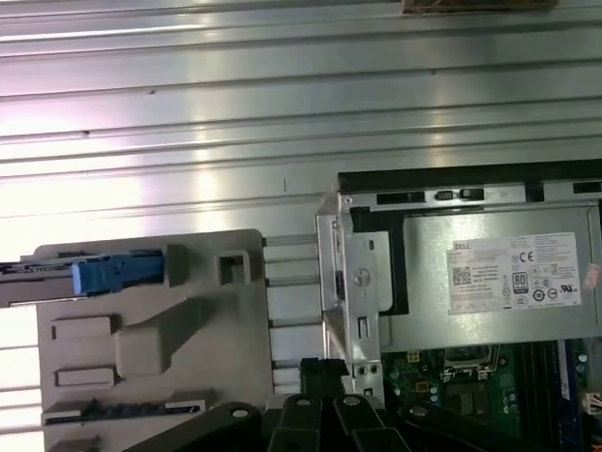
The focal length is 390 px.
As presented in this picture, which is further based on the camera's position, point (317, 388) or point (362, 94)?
point (362, 94)

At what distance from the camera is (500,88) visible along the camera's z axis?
1.297 ft

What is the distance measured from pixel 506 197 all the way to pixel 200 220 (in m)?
0.268

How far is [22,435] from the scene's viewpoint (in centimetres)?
36.0

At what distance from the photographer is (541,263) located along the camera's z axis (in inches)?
8.77

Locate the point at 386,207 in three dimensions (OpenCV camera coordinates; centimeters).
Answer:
(4.7, -1.0, 21.2)

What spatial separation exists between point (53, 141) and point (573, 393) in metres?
0.545

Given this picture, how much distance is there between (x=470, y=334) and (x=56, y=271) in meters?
0.241

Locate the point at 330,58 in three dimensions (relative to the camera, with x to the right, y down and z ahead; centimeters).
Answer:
(3.0, -17.0, 39.0)

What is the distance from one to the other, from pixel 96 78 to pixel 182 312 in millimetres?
253

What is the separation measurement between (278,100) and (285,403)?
12.85 inches

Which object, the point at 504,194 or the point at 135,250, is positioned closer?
the point at 504,194

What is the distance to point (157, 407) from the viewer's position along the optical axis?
0.344 m

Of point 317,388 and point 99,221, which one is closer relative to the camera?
point 317,388

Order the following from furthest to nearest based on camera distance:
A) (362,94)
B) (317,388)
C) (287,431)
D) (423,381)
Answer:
(362,94)
(423,381)
(317,388)
(287,431)

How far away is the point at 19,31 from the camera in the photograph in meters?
0.380

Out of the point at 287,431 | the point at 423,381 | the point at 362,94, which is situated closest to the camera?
the point at 287,431

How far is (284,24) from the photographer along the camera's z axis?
39.0 cm

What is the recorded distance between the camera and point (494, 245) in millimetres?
222

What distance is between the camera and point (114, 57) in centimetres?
38.2

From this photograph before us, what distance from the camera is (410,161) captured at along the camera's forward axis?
1.272 feet

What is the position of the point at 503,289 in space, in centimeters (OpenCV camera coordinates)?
(11.7, 3.7, 22.2)
